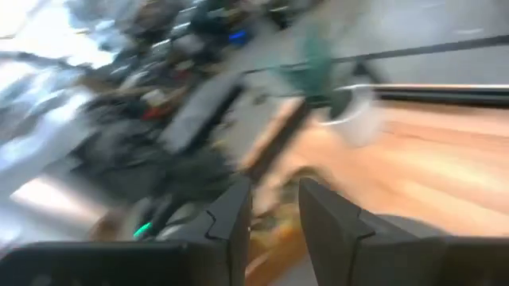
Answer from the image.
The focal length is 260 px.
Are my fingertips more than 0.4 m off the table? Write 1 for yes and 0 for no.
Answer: 0
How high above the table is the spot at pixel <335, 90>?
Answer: 0.122 m
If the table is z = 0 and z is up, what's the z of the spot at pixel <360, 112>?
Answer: 0.066 m
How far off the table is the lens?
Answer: 0.340 m
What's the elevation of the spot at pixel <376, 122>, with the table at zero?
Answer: 0.025 m
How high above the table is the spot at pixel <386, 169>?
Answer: 0.000 m
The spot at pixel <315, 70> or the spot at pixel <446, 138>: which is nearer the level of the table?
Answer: The spot at pixel <446, 138>
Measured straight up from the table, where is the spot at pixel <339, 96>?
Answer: 0.106 m
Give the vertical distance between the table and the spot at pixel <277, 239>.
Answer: 0.048 m
